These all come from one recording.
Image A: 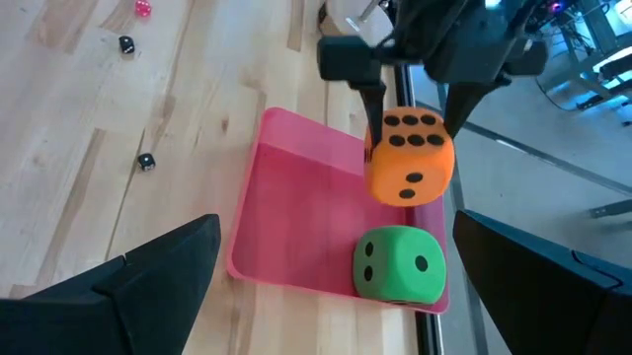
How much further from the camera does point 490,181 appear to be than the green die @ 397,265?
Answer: 166.3 centimetres
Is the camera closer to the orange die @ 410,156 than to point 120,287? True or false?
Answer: False
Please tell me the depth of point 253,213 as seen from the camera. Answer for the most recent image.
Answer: 37.4 centimetres
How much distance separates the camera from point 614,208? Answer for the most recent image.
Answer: 222.3 centimetres
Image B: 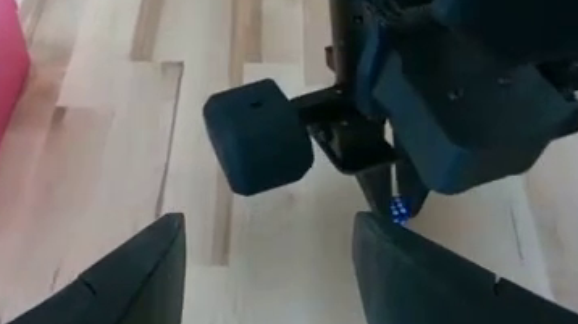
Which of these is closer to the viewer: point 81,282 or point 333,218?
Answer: Point 81,282
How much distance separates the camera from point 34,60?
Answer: 37.2 centimetres
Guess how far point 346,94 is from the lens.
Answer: 24.9 centimetres
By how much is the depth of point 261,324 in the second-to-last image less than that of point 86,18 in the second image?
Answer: 6.5 centimetres
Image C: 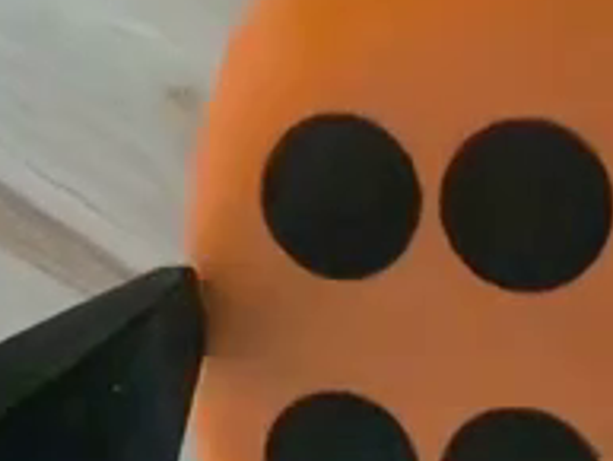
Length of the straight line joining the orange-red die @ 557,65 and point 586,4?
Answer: 0.6 centimetres
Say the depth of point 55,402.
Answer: 8.3 centimetres
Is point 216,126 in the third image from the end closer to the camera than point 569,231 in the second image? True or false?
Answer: False
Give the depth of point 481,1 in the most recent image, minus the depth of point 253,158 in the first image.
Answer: -27.4 centimetres
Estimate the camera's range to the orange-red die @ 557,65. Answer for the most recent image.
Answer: 9.6 centimetres
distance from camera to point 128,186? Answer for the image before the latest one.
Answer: 32.3 centimetres
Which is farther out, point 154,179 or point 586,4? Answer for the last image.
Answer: Point 154,179
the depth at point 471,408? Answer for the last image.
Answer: 10.5 centimetres
